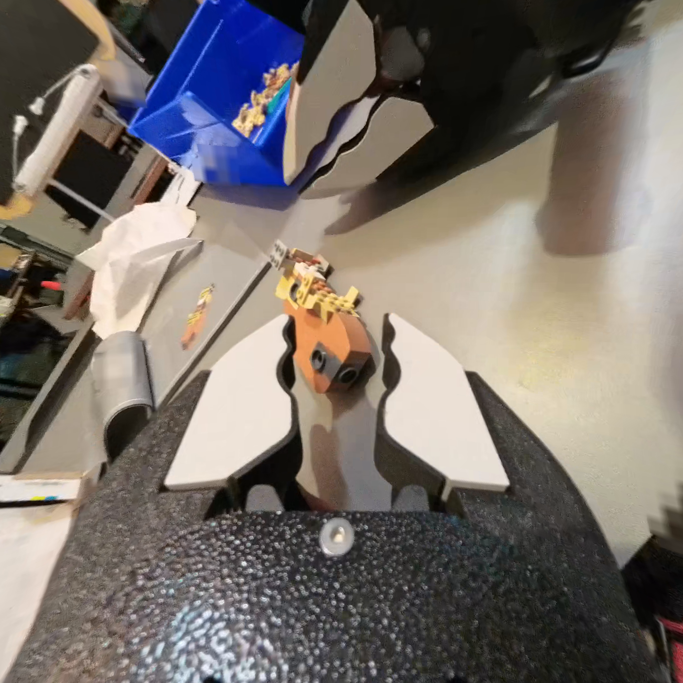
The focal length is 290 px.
which one is more distant the spot at pixel (95, 470) or the spot at pixel (418, 161)
Answer:
spot at pixel (95, 470)
Please compute the straight-line distance between the spot at pixel (32, 256) and the spot at pixel (95, 470). [mm] Just the number.
Answer:
6020
Which is further into the scene, the spot at pixel (472, 322) or the spot at pixel (574, 381)?
Answer:
spot at pixel (472, 322)
Report the depth value at the spot at pixel (32, 256). [mm] Just the number.
Answer:
4241
